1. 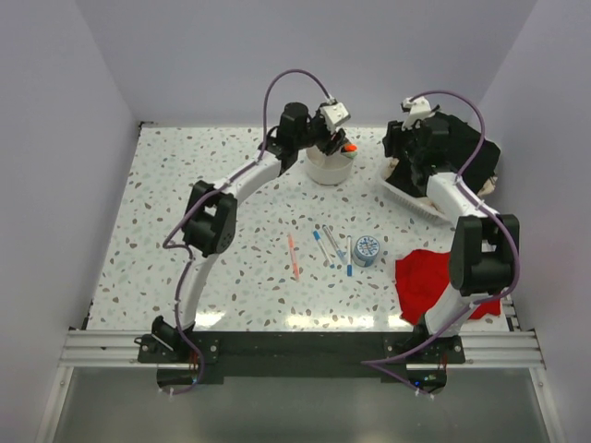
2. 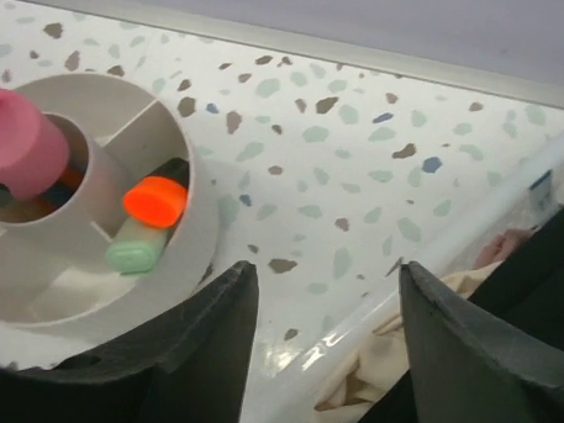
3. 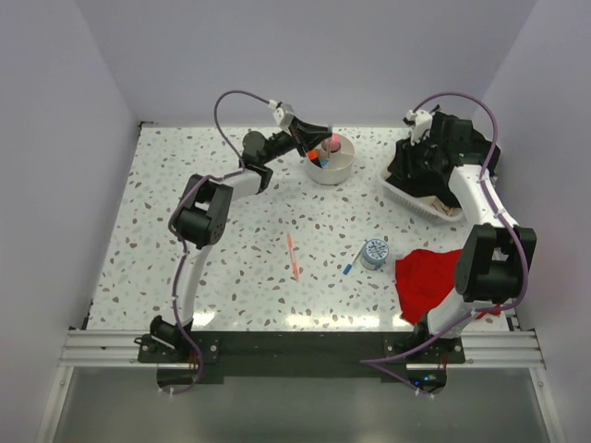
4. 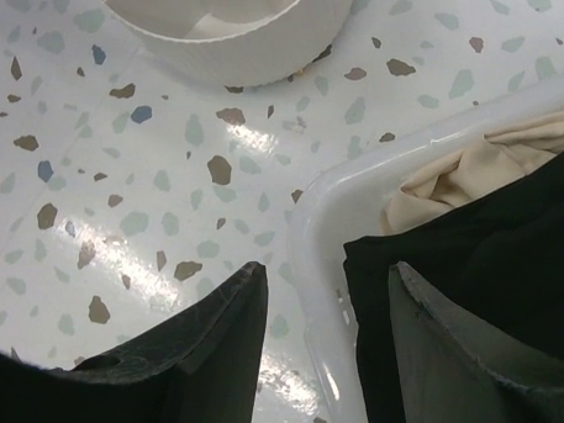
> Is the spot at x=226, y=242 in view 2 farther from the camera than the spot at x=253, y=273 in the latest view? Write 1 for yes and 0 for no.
1
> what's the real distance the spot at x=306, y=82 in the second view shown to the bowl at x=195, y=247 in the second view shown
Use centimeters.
18.3
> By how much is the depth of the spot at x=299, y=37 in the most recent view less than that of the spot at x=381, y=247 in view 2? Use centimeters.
7.3
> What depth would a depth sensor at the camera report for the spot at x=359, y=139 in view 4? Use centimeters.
31.7
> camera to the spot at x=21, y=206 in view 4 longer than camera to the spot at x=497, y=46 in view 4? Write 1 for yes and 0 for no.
1
